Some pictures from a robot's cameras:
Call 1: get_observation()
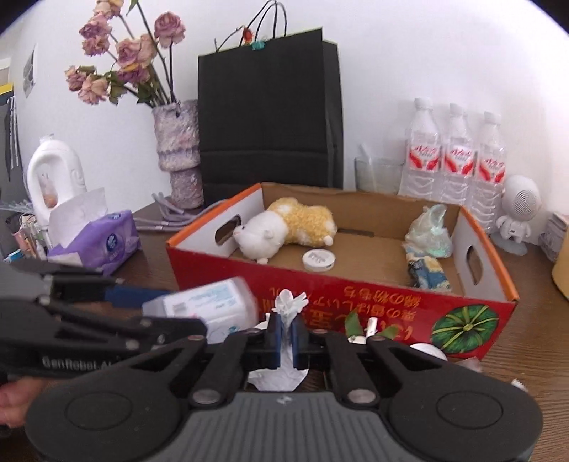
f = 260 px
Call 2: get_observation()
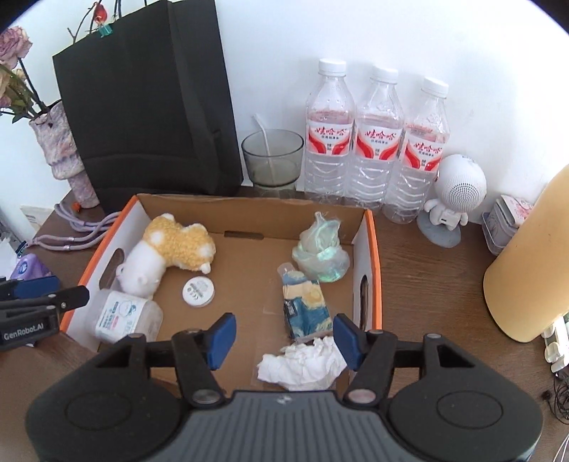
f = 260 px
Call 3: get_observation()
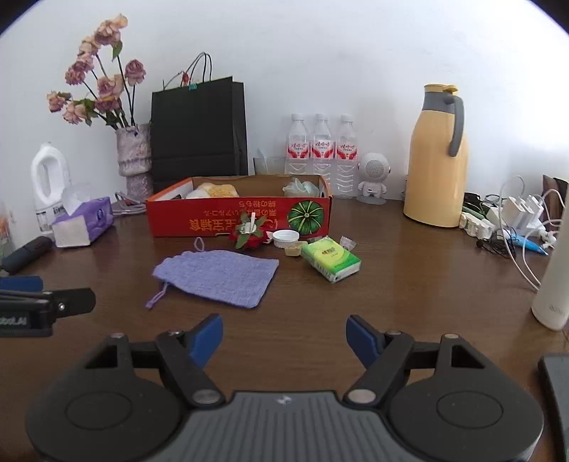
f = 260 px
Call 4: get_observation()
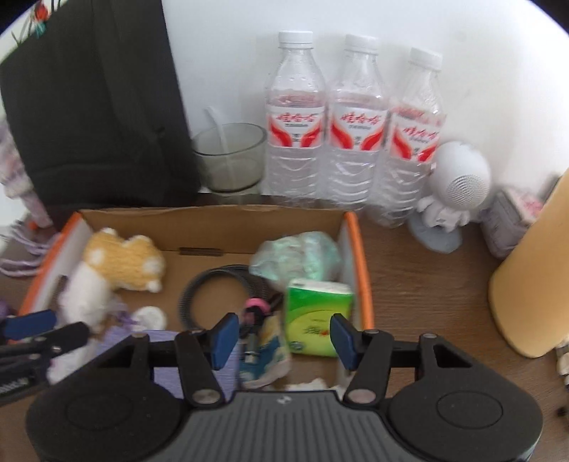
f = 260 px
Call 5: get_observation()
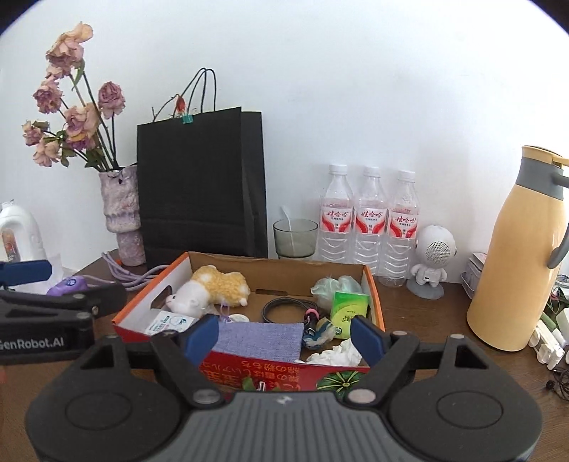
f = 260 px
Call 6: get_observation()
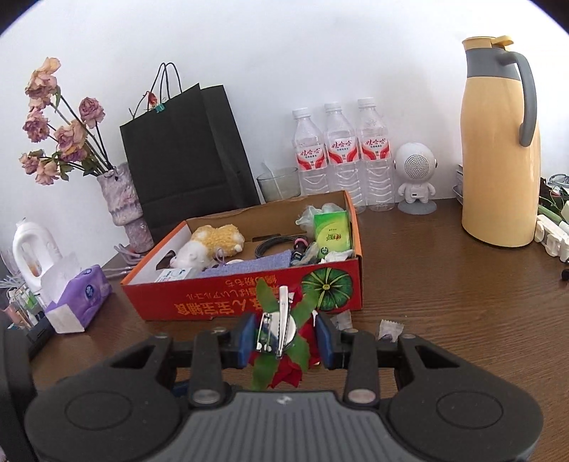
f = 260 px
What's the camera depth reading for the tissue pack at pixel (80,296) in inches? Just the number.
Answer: 15
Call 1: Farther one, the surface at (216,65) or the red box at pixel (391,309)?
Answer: surface at (216,65)
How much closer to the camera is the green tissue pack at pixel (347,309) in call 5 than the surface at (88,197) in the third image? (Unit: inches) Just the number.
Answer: 5
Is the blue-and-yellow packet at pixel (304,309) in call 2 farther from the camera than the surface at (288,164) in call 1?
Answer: no
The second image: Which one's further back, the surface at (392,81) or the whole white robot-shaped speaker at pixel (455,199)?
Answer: whole white robot-shaped speaker at pixel (455,199)
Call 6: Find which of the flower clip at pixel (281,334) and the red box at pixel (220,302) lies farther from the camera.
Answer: red box
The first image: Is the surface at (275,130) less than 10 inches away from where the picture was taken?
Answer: no
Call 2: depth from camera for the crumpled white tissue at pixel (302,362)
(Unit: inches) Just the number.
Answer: 9
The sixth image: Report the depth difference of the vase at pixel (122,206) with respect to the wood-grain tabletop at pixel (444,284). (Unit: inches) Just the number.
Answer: 11
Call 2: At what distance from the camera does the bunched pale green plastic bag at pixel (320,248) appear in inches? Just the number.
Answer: 11
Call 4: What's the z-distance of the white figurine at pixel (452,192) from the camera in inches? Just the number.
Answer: 10
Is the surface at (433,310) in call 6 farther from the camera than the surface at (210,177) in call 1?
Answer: no
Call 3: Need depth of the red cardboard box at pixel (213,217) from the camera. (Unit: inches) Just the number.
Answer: 17
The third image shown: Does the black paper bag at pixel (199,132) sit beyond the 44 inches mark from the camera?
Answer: no
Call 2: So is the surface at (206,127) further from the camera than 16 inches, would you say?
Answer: no
